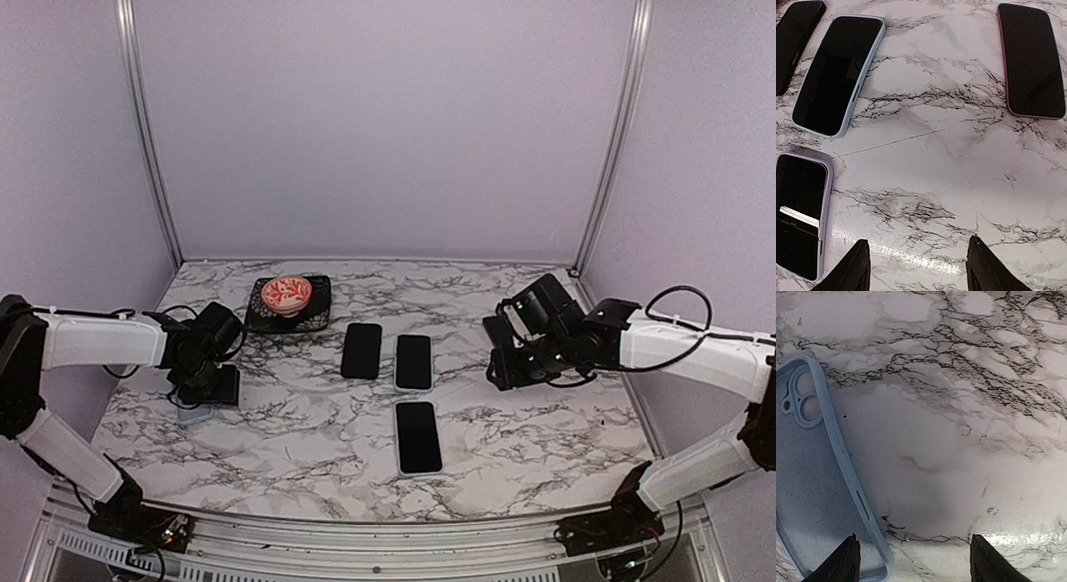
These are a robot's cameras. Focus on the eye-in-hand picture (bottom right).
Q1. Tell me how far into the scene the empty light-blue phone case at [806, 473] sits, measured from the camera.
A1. Approx. 11.4 cm

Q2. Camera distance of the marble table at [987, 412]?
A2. Approx. 11.0 cm

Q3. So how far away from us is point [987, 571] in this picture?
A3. Approx. 6.7 cm

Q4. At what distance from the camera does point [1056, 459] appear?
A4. Approx. 10.9 cm

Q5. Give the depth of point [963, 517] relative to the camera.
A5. Approx. 11.2 cm

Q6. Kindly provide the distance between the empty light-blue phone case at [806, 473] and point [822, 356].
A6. Approx. 7.5 cm

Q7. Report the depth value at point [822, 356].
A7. Approx. 11.3 cm

